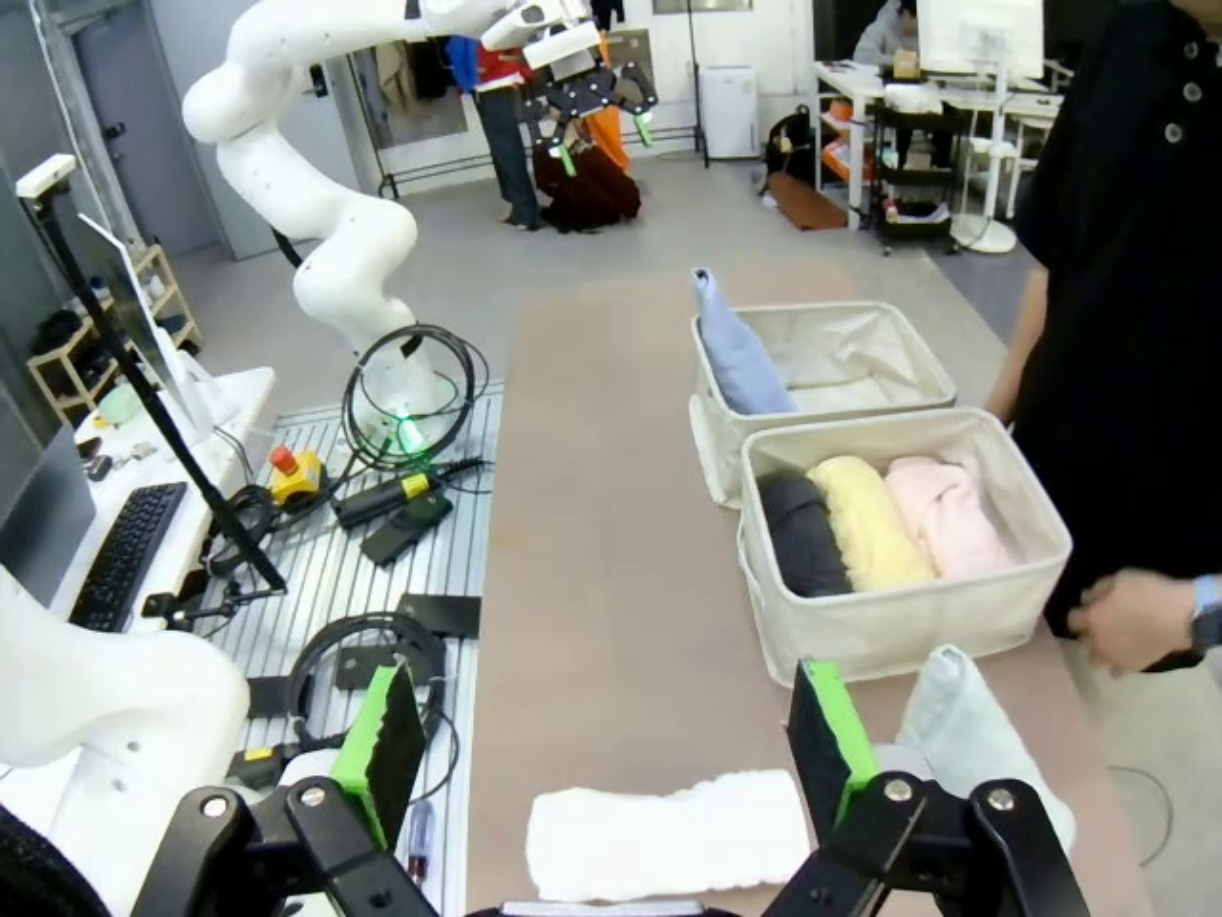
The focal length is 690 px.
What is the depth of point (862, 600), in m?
0.522
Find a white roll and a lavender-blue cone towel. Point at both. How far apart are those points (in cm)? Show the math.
White roll: pixel (669, 837), depth ~ 47.1 cm
Lavender-blue cone towel: pixel (736, 352), depth ~ 78.9 cm
Gap across the image ~ 42.8 cm
Depth gap = 78.9 - 47.1 = 31.8 cm
Total distance = sqrt(gap across the image**2 + depth gap**2) = sqrt(42.8**2 + 31.8**2) = 53.3 cm
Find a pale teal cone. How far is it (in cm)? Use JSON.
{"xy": [963, 736], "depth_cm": 40.6}
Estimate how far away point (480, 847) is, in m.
0.540
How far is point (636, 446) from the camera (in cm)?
89.1
